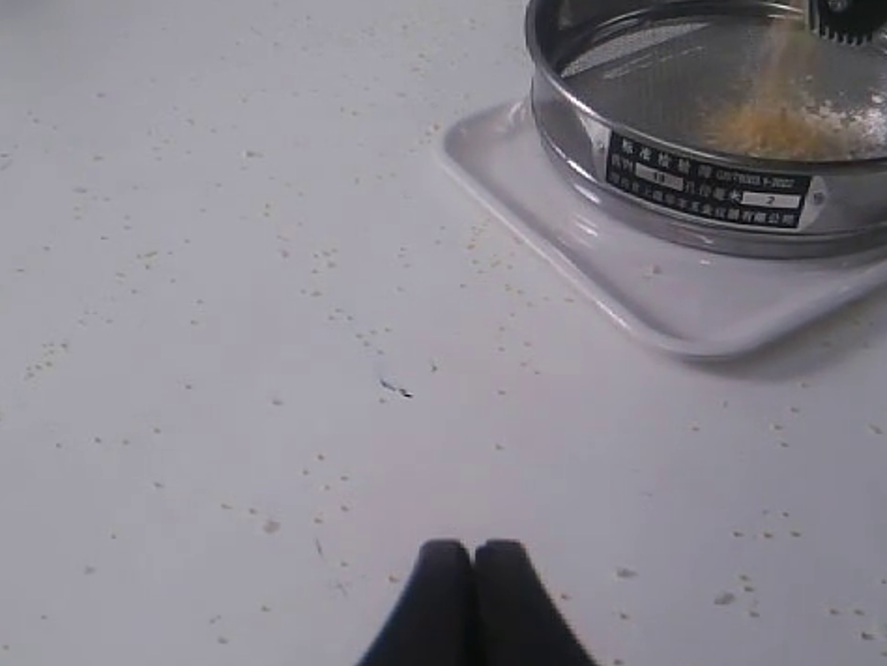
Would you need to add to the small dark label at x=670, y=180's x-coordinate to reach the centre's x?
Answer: no
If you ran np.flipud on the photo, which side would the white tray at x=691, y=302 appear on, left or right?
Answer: right
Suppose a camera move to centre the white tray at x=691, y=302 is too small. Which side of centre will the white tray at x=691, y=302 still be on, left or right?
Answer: right
